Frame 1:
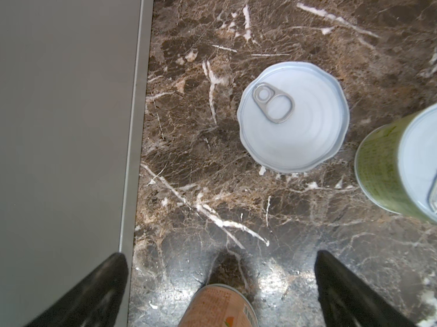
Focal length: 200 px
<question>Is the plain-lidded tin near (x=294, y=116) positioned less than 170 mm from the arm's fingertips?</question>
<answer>yes</answer>
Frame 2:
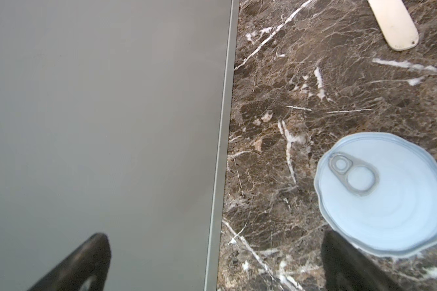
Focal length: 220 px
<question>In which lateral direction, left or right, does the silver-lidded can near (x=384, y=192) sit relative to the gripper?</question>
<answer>Looks like right.</answer>
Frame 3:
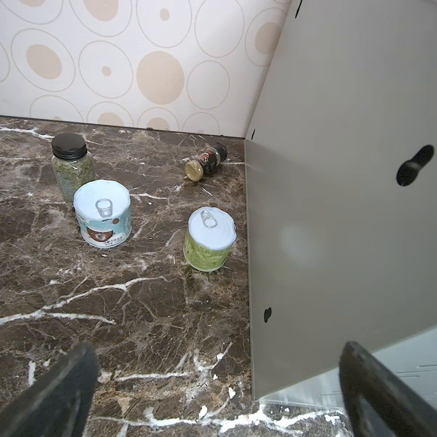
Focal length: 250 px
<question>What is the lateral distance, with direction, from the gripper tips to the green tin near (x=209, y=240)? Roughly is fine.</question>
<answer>7 mm left, more or less.</answer>
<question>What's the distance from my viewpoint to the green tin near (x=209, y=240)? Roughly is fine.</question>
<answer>Roughly 354 mm from the viewpoint.</answer>
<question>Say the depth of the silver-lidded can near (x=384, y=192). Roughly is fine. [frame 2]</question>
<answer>147 mm.</answer>
